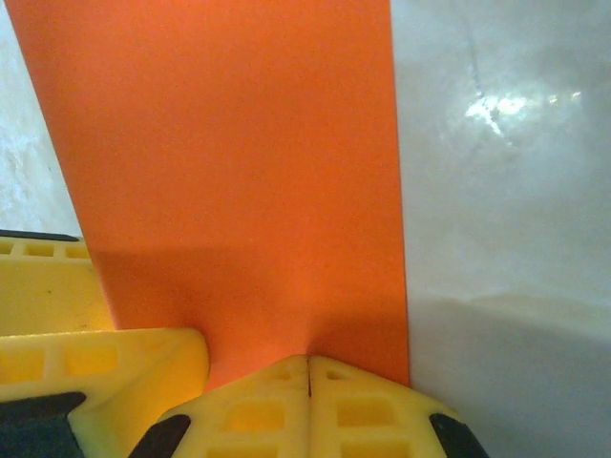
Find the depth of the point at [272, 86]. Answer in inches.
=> The depth is 2.7 in.
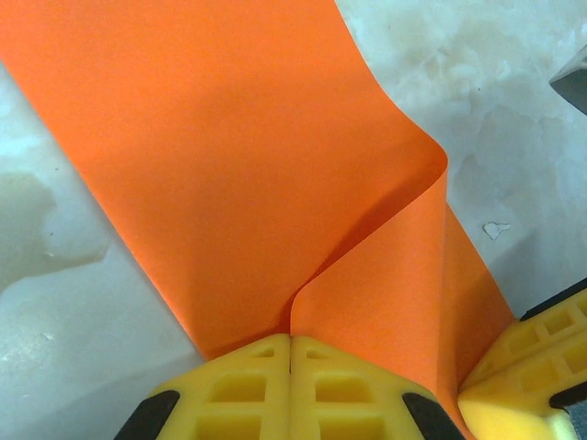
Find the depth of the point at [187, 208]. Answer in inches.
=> The depth is 3.6 in.
